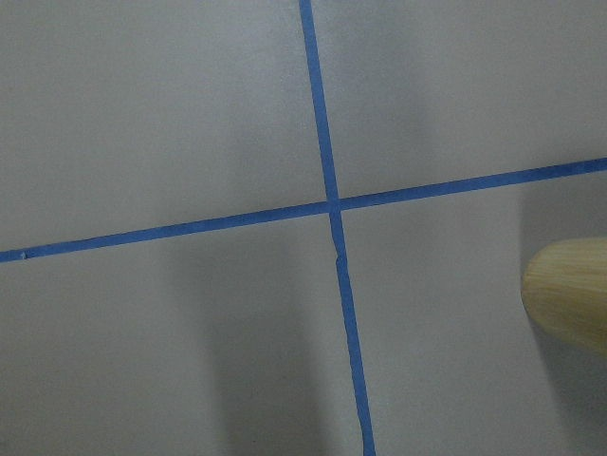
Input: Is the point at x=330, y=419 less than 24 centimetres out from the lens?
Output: no
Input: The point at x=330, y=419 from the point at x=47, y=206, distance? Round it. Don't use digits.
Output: thirty-two centimetres
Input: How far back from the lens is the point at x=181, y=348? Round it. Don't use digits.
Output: thirty-nine centimetres
